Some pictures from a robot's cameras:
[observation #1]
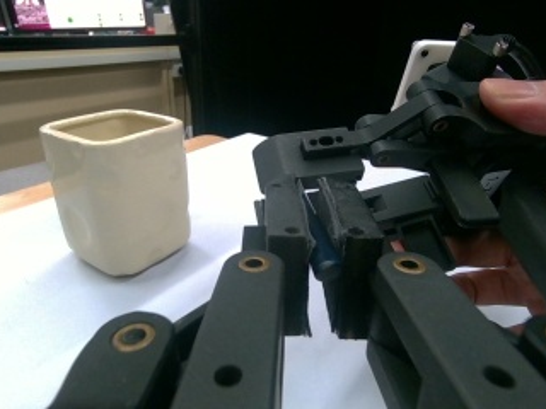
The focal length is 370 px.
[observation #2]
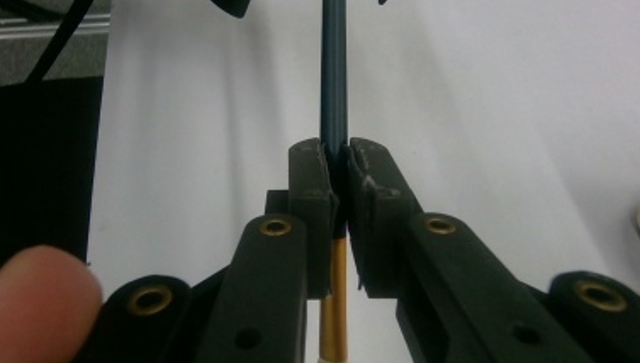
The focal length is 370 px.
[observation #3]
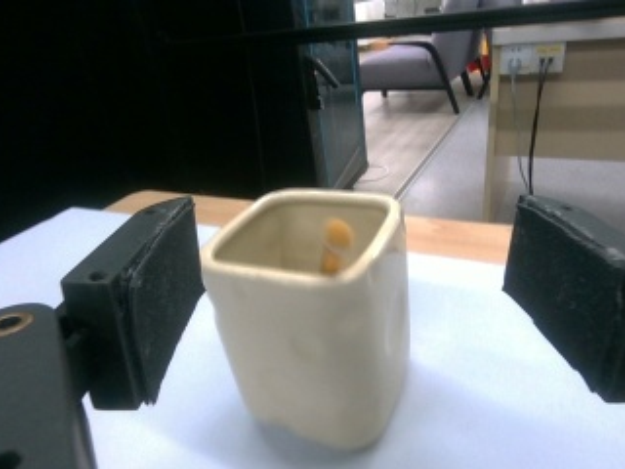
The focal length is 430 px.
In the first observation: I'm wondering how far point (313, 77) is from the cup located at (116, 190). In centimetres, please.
approximately 103.8 cm

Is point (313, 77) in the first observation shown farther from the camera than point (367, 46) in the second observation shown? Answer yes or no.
yes

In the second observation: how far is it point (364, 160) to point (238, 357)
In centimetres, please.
approximately 5.8 cm

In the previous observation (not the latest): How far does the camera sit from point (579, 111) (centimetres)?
approximately 26.7 cm

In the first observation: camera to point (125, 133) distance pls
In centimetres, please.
approximately 31.6 cm

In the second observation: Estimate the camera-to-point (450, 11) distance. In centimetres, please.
approximately 30.7 cm

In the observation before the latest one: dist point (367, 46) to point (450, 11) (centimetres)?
approximately 8.7 cm

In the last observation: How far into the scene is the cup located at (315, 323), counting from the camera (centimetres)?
approximately 16.9 cm

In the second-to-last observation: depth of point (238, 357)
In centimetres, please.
approximately 4.5 cm

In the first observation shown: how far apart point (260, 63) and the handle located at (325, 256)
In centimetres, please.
approximately 132.0 cm

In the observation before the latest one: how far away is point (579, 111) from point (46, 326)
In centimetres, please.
approximately 31.9 cm

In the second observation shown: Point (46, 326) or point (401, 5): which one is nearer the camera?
point (46, 326)

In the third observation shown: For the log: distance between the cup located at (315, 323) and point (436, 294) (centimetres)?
approximately 16.8 cm

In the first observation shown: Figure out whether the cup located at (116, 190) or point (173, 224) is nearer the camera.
the cup located at (116, 190)

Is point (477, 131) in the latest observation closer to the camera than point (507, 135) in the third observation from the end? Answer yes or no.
no

